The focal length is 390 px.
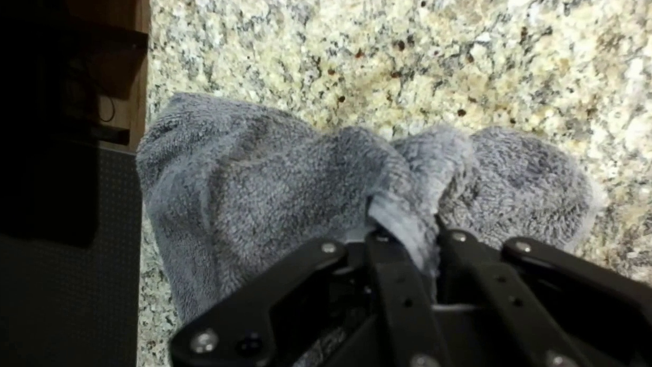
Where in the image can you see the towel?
(288,196)

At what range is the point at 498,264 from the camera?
10.5 cm

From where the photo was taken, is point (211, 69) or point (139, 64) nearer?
point (211, 69)

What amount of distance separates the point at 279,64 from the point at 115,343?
165.1 cm

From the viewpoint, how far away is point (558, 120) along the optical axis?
242mm

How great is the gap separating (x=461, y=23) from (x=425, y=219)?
0.168 meters

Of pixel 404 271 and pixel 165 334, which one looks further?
pixel 165 334

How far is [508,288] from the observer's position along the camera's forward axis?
0.308 feet

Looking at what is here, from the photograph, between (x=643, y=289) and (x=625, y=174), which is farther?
(x=625, y=174)

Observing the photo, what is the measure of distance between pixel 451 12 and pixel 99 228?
1553 mm

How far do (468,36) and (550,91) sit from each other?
0.202 feet

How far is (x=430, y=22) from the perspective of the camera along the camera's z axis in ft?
0.823

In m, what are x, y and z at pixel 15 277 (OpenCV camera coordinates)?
(-1.284, 0.390, 1.618)

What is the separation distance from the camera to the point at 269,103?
289 millimetres

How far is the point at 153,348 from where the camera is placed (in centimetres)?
36.0

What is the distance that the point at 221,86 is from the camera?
29.7 cm

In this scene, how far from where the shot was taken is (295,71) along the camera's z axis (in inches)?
11.01

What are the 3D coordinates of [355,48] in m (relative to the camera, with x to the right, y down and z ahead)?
(0.020, -0.093, 0.266)
